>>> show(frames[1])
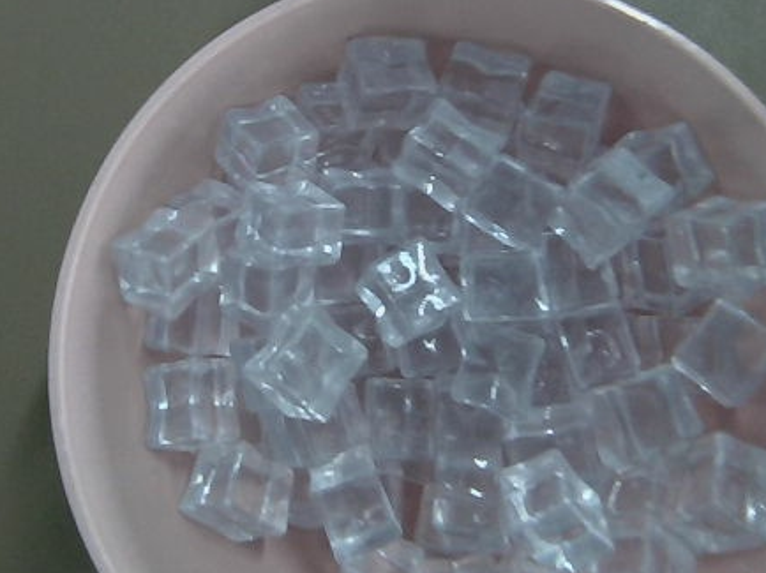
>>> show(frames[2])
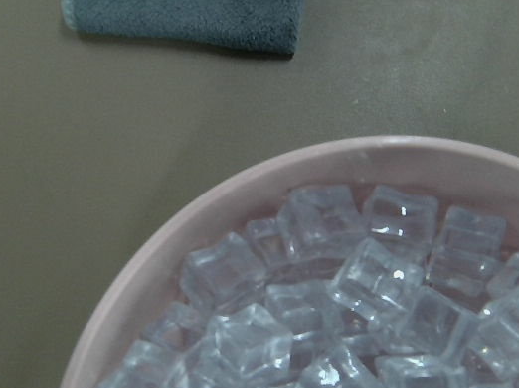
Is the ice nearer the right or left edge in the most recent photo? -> right
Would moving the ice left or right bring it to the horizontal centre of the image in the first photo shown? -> right
